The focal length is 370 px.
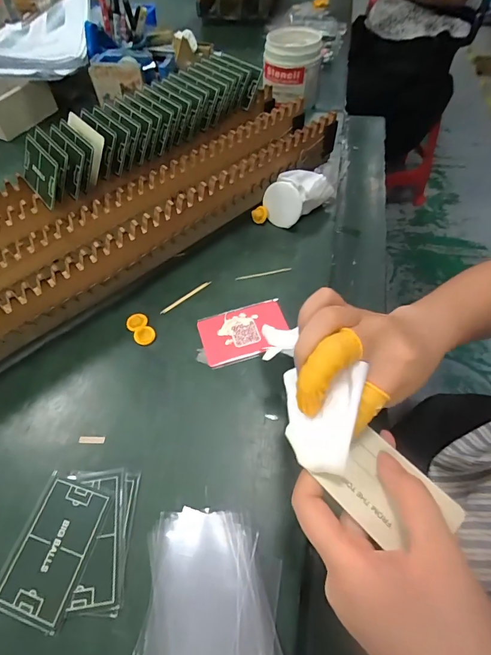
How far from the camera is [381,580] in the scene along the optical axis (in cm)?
19.0

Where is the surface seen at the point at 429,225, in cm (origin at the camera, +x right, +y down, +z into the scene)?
(73.2, -41.7, 150.5)

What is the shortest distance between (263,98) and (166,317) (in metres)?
0.335

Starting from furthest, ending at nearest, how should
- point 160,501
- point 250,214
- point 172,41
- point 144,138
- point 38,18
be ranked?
point 38,18 > point 172,41 > point 250,214 > point 144,138 > point 160,501

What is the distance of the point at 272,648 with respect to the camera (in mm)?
244

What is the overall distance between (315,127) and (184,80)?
172 millimetres

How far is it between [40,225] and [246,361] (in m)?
0.266

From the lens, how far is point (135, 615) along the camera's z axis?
0.252m

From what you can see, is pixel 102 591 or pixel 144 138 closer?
pixel 102 591

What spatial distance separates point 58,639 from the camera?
0.798 ft

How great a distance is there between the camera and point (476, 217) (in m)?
1.544

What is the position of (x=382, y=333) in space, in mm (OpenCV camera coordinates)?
(85, 3, 239)

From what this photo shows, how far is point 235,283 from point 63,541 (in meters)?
0.274

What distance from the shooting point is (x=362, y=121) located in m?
0.589

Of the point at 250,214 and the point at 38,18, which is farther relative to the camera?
the point at 38,18

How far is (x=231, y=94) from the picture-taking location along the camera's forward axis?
1.471 feet

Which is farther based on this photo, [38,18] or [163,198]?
[38,18]

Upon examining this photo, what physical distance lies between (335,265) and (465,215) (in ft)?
4.704

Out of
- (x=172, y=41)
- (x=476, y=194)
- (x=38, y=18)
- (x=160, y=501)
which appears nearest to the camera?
(x=160, y=501)

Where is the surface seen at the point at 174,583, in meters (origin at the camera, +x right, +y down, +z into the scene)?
(-0.049, 0.172, 0.260)

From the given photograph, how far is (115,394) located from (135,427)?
1.54 inches

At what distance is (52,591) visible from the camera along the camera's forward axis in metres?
0.257

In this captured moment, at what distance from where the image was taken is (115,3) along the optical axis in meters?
0.569
